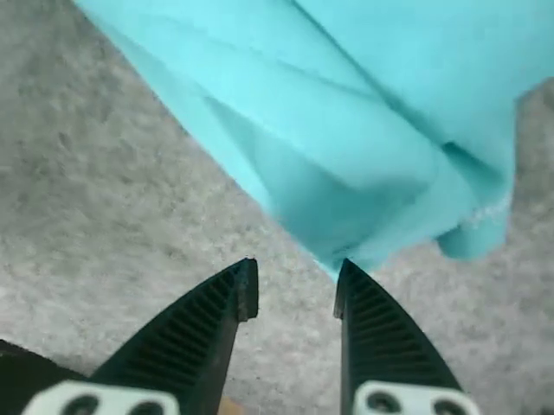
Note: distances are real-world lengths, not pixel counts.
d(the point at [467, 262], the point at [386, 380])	3.9 in
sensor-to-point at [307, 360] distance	8.4 in
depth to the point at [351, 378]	3.2 in
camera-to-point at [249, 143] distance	4.8 in
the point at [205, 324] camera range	3.9 in
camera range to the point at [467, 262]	6.3 in
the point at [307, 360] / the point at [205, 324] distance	5.2 in
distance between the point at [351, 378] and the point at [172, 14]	4.0 in
